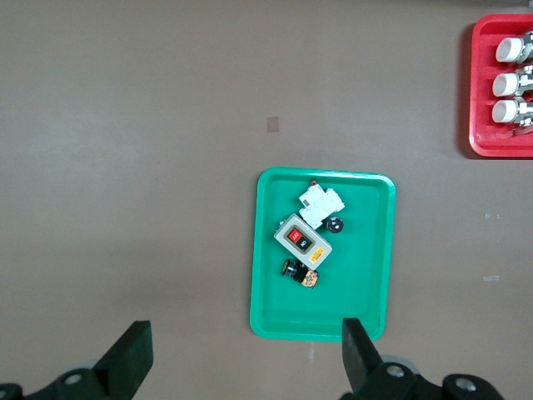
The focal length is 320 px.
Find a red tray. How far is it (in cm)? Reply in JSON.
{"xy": [493, 139], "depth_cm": 63.1}
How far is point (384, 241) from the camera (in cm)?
62.0
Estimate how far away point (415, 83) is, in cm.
62.6
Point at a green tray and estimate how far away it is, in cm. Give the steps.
Location: (287, 310)
Endpoints: (316, 340), (328, 171)
Span in pixels = √((328 − 316)² + (340 − 171)²) = 169 px
True span ≈ 32.6 cm
Distance = focal length × true span / span in pixels = 320 × 32.6 / 169 = 61.7 cm
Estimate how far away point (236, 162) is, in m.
0.631
